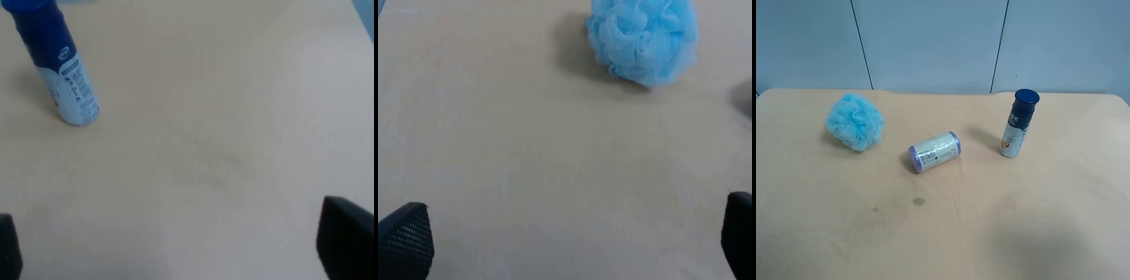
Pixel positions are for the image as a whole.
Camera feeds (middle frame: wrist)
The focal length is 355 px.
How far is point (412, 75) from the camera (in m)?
0.474
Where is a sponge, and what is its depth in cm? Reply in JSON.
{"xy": [644, 38], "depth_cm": 40.0}
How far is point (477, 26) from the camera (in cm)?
52.7
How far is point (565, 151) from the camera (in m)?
0.415
